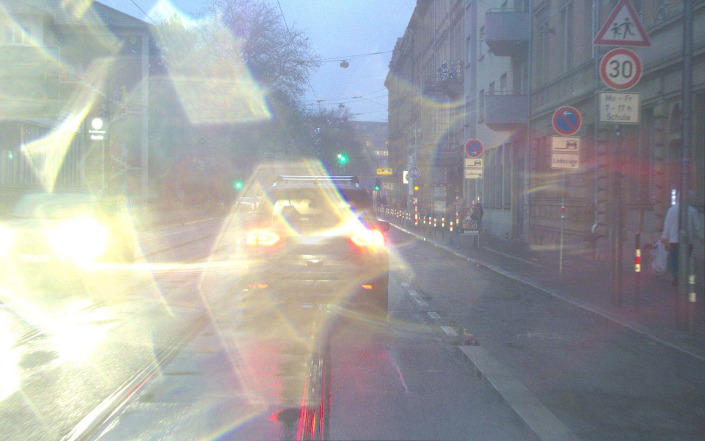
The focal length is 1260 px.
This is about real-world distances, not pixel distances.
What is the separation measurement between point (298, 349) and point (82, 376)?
4474 millimetres

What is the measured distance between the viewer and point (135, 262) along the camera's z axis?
20317mm

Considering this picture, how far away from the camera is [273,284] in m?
14.7

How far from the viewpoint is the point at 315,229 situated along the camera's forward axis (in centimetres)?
1482

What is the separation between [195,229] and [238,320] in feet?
3.80

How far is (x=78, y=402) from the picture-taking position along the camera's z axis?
928 cm

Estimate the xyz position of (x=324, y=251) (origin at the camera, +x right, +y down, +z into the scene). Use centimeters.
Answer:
(-31, 41, 1476)

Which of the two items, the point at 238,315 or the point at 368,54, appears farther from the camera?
the point at 368,54

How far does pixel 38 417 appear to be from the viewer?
336 inches

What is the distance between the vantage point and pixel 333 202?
14.8 meters

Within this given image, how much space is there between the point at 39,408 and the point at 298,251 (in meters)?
6.14

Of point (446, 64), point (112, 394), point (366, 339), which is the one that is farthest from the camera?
point (446, 64)

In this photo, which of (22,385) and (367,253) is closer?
(22,385)

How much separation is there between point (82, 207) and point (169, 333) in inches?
264

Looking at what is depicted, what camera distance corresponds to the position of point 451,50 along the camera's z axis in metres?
18.1

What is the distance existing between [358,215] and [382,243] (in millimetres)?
466

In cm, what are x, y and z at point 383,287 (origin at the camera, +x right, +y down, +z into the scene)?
(39, 84, 1476)

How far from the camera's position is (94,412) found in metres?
8.89

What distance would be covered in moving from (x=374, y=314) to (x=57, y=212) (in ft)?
24.1

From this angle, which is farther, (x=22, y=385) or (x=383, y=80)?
(x=383, y=80)

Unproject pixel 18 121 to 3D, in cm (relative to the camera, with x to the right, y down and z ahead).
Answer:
(-1216, -342, 4609)

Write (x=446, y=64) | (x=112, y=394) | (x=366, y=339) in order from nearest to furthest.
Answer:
1. (x=112, y=394)
2. (x=366, y=339)
3. (x=446, y=64)

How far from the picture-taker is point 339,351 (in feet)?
48.5
